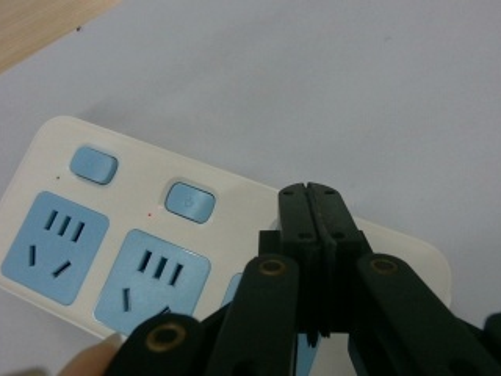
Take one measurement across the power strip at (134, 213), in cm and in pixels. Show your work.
Real size ≈ 6.9 cm
Edges: (91, 331), (159, 147)
Apparent size = √((159 − 91)² + (331 − 147)²) = 196 px
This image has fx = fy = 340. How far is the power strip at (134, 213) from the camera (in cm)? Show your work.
Distance = focal length × real size ÷ apparent size = 340 × 6.9 ÷ 196 = 12.0 cm
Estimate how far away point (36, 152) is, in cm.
13.6
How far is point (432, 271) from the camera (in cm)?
10.9
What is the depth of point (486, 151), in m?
0.14
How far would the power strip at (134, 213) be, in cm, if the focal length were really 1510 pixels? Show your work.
Distance = focal length × real size ÷ apparent size = 1510 × 6.9 ÷ 196 = 53.2 cm
